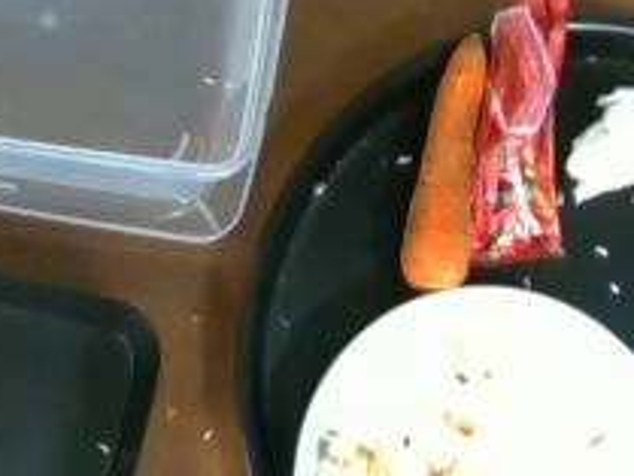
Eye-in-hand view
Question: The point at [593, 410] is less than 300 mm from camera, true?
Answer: No

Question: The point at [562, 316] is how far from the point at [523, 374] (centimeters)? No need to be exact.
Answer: Approx. 3 cm

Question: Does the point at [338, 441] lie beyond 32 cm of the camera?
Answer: Yes

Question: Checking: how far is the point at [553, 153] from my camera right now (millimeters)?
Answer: Approx. 519 mm

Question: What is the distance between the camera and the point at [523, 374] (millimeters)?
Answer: Approx. 481 mm

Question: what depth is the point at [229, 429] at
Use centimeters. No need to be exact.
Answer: Approx. 46 cm

